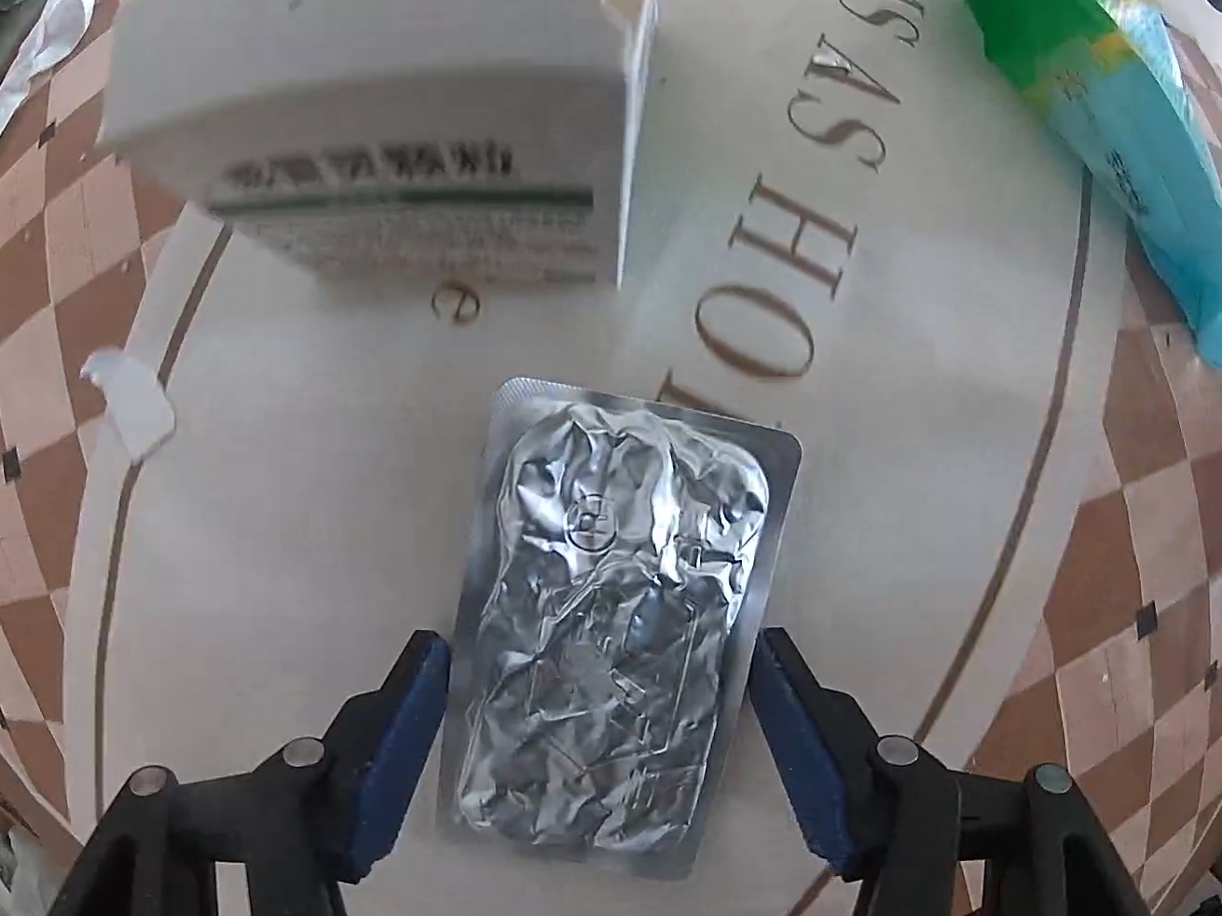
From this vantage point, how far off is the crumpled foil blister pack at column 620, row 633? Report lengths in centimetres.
9.8 cm
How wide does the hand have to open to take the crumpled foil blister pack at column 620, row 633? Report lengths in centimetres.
5.4 cm
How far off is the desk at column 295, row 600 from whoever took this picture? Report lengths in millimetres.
106 mm
